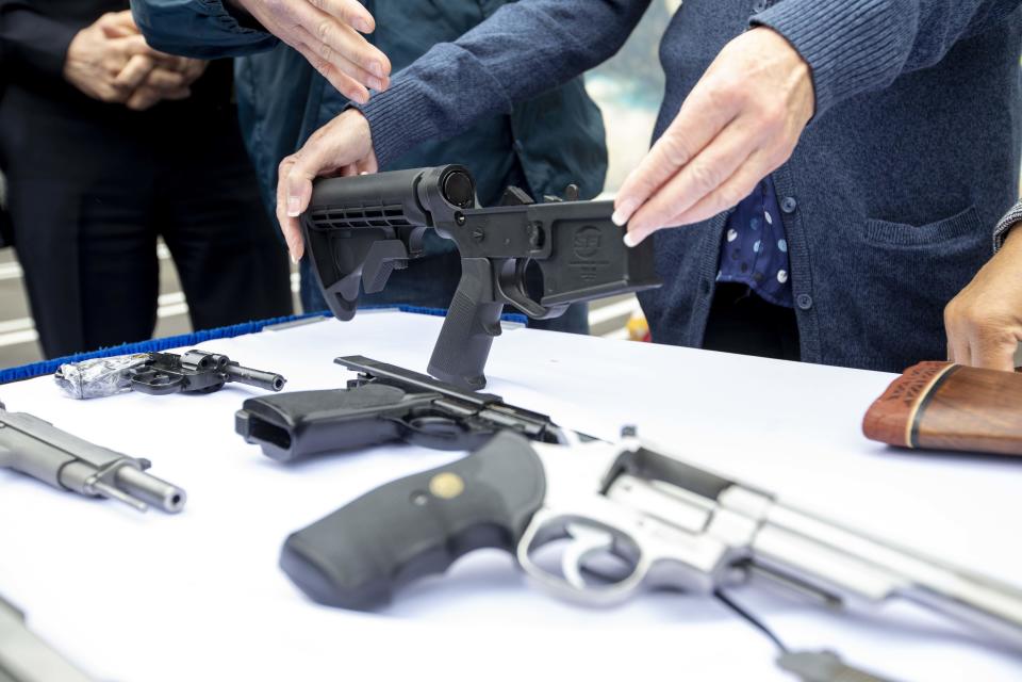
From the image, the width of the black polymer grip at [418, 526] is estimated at 4.3 cm.
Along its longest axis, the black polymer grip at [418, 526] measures 12.0 cm.
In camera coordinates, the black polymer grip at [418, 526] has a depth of 48.4 cm.
